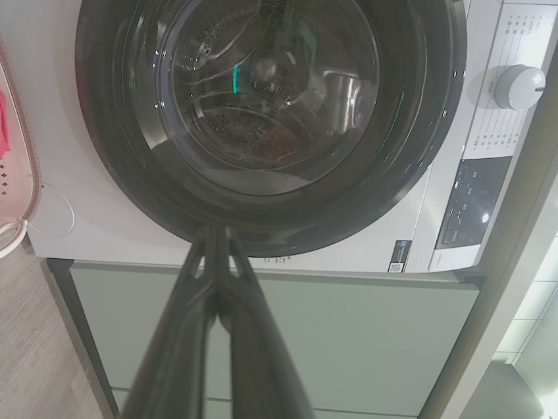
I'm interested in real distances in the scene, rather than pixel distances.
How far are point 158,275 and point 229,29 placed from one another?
0.46m

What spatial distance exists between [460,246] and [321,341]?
1.083ft

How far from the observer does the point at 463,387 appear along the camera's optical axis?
74.7cm

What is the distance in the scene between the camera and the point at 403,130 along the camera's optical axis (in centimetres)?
46.0

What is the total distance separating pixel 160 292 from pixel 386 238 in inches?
17.74

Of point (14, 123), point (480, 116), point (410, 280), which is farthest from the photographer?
point (410, 280)

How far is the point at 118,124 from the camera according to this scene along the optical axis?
437 mm

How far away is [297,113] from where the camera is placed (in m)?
0.49

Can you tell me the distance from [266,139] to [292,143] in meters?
0.04

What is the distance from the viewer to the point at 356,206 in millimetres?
509

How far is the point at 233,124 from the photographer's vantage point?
0.51 metres

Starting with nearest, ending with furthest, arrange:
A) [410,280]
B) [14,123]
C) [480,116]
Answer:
1. [14,123]
2. [480,116]
3. [410,280]

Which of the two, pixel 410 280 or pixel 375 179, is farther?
pixel 410 280

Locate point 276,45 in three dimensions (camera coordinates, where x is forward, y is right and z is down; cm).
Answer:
(46.3, -0.4, -23.2)

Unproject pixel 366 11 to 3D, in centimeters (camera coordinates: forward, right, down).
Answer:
(42.8, 10.9, -25.0)

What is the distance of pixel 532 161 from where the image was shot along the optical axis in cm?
55.1

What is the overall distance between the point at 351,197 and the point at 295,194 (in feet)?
0.27

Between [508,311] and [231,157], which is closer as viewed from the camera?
[231,157]

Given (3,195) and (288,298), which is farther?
(288,298)

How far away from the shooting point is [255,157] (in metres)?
0.52

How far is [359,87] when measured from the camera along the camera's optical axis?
0.47 metres

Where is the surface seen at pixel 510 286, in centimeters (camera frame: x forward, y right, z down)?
(62.1, 40.8, 13.6)

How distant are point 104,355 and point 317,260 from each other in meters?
0.61
